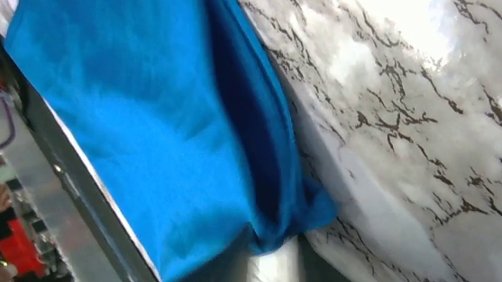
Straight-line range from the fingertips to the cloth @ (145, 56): 11.9 cm.
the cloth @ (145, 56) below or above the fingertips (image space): Above.
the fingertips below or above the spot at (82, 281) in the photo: Above.
